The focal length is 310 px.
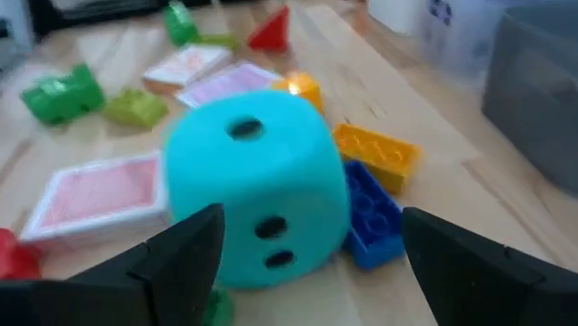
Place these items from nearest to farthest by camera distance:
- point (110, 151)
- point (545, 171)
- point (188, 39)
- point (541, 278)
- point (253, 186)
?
point (541, 278) < point (253, 186) < point (545, 171) < point (110, 151) < point (188, 39)

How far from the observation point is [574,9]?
242 mm

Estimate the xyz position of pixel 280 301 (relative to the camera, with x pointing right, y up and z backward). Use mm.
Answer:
(-5, -74, -165)

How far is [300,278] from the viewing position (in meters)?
0.174

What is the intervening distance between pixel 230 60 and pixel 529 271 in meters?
0.380

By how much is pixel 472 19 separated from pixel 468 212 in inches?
6.66

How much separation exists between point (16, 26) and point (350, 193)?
59.8 centimetres

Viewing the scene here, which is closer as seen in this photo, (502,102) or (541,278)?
(541,278)

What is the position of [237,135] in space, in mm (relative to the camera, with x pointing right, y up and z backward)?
(-24, 13, -144)

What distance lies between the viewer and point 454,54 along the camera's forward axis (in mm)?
299

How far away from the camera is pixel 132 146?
28.1 cm

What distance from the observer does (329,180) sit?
0.133 m

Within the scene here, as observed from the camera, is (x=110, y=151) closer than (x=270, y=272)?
No

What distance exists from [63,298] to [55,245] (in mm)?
195

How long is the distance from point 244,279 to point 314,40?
35.4 centimetres

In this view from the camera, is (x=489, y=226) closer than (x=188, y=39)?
Yes

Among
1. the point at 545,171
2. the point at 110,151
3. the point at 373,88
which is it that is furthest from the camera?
the point at 373,88

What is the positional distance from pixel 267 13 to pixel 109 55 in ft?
0.852

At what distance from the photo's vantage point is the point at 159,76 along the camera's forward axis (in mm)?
345

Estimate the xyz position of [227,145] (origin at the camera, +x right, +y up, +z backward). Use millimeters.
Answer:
(-26, 7, -135)

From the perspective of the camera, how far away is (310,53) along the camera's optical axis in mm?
397

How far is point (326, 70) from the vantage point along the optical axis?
1.177ft

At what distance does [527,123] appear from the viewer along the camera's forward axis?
8.53 inches
